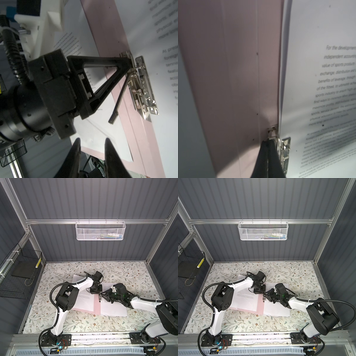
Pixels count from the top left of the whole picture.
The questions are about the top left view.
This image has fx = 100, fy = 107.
How much higher or lower than the tool line is the shiny metal clip near (142,86), as seen by the wrist camera, in centimeters? Positive means up.
+3.1

Which way should the end effector shift to line up with the shiny metal clip near (142,86), left or right?
right

In the wrist camera, up or down from the end effector centerline, how far is the thin black lever near (121,98), in centimeters? Use signs: + is up.
+1.1

What forward advance puts the fingertips level with the shiny metal clip near (142,86), in centimeters?
5.2

how far forward must the claw go to be level with the thin black lever near (121,98)
Use centimeters.
5.5

Tell me which way, left or right, the TCP should go for the thin black lever near (121,98).
right

